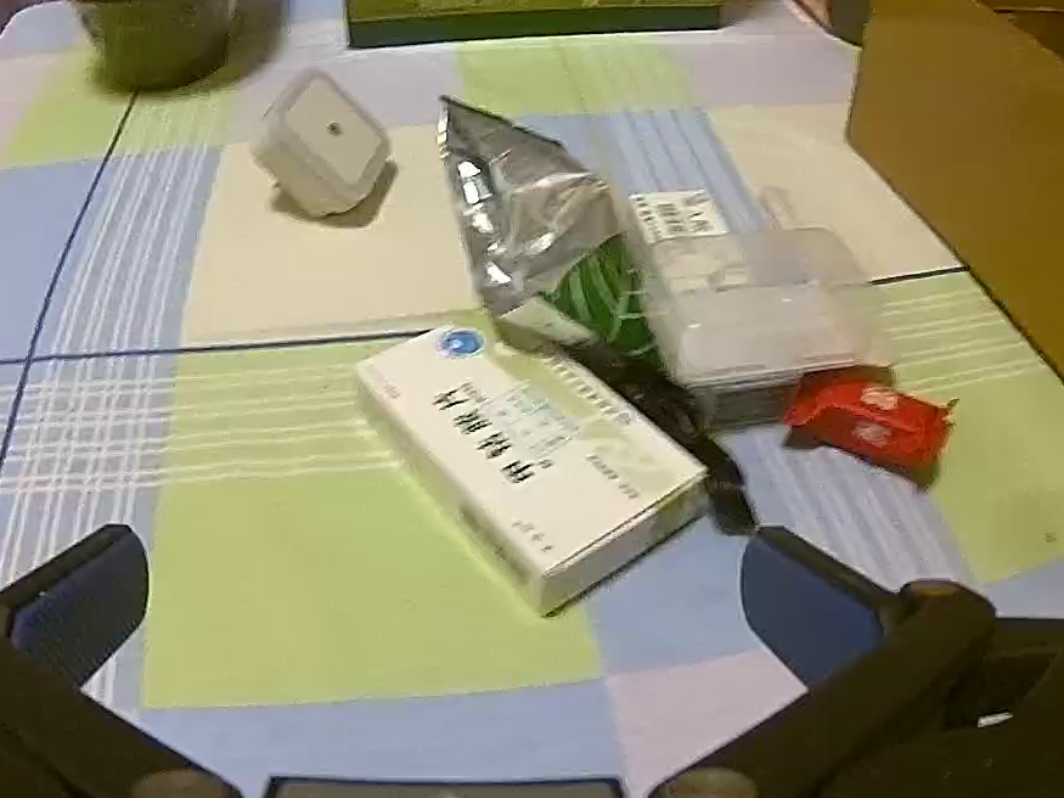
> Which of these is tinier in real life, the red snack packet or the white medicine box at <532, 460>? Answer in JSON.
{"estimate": "red snack packet"}
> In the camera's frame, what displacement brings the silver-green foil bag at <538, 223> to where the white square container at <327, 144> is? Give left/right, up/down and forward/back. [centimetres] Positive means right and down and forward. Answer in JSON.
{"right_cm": -9.7, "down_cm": -4.5, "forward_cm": 5.9}
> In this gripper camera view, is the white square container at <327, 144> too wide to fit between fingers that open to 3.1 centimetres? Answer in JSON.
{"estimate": true}
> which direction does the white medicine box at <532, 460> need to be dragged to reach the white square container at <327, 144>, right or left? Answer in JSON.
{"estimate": "left"}
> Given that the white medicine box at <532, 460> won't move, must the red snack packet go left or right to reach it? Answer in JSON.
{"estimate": "left"}
